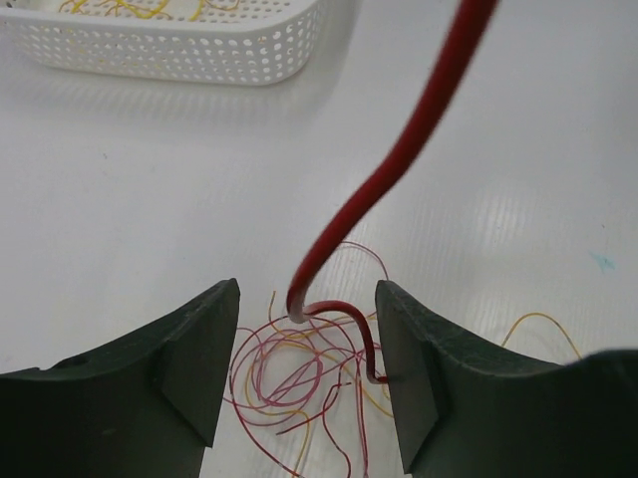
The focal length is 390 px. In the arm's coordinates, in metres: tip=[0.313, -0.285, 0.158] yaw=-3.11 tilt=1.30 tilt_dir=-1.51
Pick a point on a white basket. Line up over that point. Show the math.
White basket: pixel (257, 44)
Going straight down, the gripper lands at: (332, 346)
Gap right in the picture ≈ -0.051 m
Gap up in the picture ≈ 0.221 m
Picture right, in the arm's axes = (cos(yaw), sin(yaw)) = (cos(-3.11), sin(-3.11)) = (-1.000, -0.032)
Picture up, in the arm's axes = (-sin(yaw), cos(yaw)) = (0.032, -1.000)
Move = gap right · picture right + gap up · picture up = -0.051 · (-1.000, -0.032) + 0.221 · (0.032, -1.000) = (0.058, -0.219) m
Target = tip + move = (0.313, -0.285) + (0.058, -0.219) = (0.371, -0.504) m
Length of the move = √(0.058² + (-0.219)²) = 0.227 m
Lined up already (within 0.02 m)? 0.227 ≥ 0.02, so no
